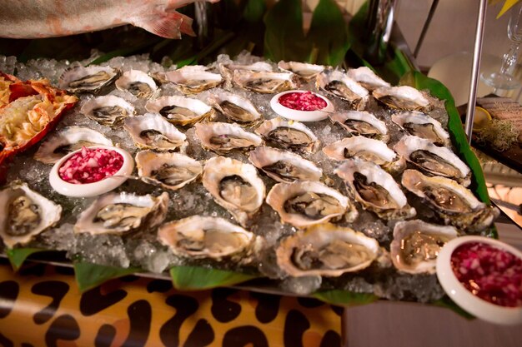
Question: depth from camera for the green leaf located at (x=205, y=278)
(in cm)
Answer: 46.5 cm.

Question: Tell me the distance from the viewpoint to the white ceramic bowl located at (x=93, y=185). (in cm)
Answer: 52.4 cm.

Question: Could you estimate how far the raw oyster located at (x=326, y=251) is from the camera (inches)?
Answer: 19.6 in.

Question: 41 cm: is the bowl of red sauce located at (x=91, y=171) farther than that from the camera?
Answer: Yes.

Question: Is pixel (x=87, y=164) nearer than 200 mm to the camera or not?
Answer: No.

